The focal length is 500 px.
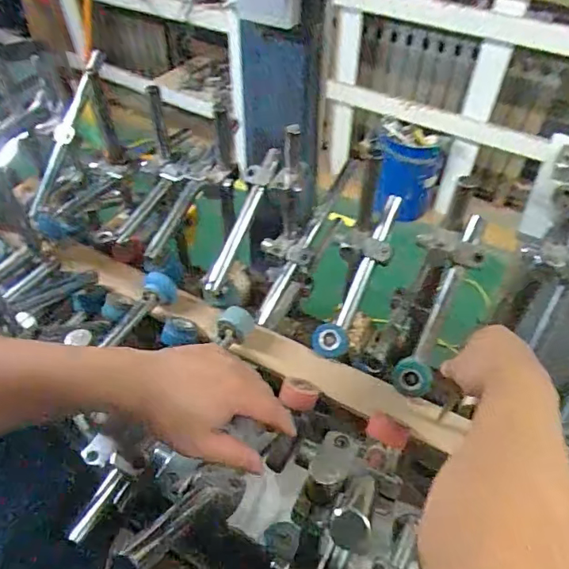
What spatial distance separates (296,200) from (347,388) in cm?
31.5

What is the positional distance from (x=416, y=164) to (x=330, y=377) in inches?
71.31

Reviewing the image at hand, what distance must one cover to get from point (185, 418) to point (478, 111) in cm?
209.3

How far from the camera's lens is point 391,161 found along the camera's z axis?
2300mm

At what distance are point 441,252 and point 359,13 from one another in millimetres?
1839

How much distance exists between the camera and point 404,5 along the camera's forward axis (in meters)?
2.05

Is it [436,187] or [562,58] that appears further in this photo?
[436,187]

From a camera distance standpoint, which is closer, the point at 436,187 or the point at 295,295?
the point at 295,295

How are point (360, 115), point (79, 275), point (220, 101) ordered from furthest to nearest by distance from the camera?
point (220, 101)
point (360, 115)
point (79, 275)

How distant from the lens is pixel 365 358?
0.81 m

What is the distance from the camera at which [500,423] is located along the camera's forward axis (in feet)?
1.26

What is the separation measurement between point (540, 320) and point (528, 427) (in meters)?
0.33

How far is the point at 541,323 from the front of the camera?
65.8cm

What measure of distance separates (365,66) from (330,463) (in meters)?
2.34

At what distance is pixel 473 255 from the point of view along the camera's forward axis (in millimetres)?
674

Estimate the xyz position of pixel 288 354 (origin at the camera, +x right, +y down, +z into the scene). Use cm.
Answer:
(0.6, 10.2, 71.9)

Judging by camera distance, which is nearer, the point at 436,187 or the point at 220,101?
the point at 436,187

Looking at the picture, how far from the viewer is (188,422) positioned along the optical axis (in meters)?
0.40

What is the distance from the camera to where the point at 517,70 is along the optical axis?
77.06 inches

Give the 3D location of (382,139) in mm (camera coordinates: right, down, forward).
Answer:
(453, -670, 2297)

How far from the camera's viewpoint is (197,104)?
2.44 meters

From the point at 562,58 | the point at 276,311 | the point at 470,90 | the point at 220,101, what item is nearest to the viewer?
the point at 276,311

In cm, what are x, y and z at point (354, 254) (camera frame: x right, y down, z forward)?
(11.2, -4.7, 79.0)
